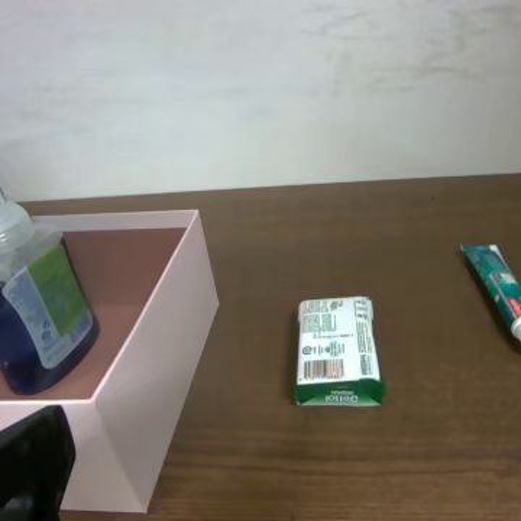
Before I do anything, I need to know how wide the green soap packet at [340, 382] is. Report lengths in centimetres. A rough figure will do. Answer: 5 centimetres.
